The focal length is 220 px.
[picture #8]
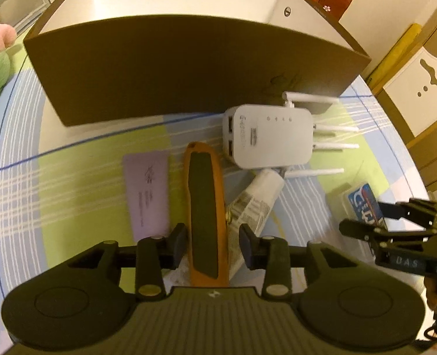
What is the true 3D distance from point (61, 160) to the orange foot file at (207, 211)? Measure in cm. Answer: 15.6 centimeters.
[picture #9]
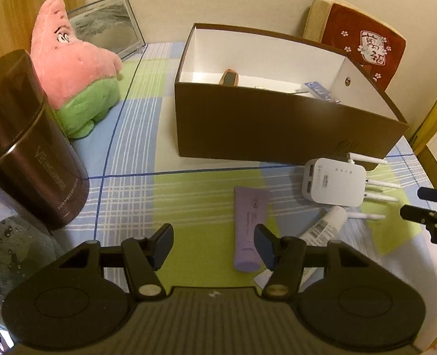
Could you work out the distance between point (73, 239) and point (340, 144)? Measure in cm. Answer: 37.2 centimeters.
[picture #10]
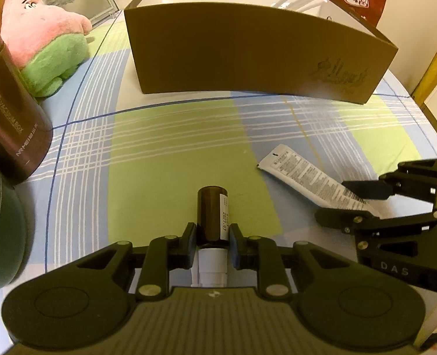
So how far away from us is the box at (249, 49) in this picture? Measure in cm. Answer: 20.4 centimeters.
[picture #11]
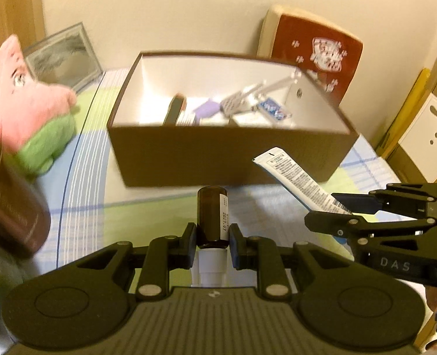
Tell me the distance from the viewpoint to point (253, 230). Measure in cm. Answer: 29.0 centimeters.
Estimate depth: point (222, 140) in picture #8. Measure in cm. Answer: 20.5 centimeters.
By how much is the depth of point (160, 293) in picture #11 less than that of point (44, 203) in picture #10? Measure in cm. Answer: 11.6 centimeters.
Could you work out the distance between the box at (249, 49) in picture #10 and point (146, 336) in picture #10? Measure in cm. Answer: 24.8 centimeters.
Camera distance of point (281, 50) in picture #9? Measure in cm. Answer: 38.0 centimeters.
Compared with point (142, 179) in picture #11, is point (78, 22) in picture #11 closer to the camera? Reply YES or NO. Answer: NO.
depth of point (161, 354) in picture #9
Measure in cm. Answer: 3.6 centimeters.
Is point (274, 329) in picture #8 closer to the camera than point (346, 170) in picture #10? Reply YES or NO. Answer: YES.
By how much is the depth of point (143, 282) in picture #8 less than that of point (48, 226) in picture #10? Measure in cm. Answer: 9.9 centimeters.
